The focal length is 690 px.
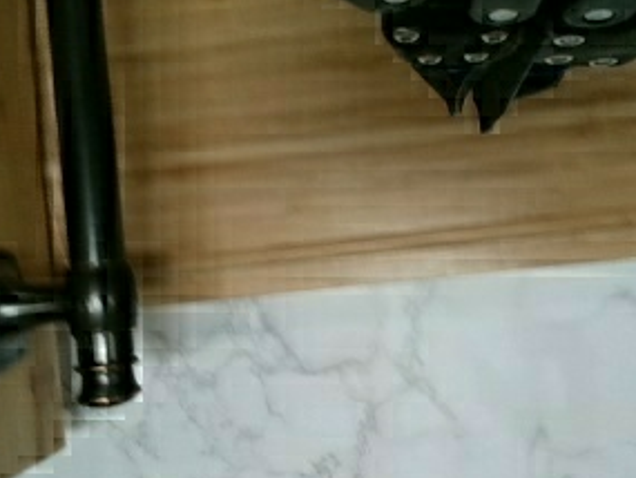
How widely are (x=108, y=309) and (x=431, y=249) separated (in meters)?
0.16

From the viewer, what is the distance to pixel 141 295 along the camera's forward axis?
0.36m

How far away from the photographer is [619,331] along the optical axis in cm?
34.4

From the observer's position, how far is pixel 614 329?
1.128ft

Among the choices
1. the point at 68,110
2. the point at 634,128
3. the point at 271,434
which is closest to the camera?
the point at 68,110

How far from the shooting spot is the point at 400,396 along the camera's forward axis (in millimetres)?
359

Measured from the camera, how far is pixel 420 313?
14.05 inches

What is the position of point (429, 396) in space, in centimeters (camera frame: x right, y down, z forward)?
(5.8, 8.2, 35.7)

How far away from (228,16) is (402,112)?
101 mm

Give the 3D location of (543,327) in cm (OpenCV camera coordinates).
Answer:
(11.5, 4.5, 34.9)

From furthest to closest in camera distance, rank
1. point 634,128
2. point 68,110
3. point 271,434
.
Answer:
point 271,434, point 634,128, point 68,110

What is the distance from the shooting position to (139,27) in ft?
1.17

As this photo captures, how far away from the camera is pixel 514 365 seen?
35.1cm

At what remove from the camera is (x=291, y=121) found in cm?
34.8

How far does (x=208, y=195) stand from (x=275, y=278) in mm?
54

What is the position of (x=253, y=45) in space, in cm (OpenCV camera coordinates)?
(-3.3, -9.8, 35.0)

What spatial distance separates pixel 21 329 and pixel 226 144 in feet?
0.43

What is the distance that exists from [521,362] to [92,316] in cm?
20.9

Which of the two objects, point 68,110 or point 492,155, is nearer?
point 68,110

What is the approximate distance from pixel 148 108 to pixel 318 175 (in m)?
0.09

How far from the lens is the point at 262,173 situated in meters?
0.35

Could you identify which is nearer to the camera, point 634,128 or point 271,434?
point 634,128
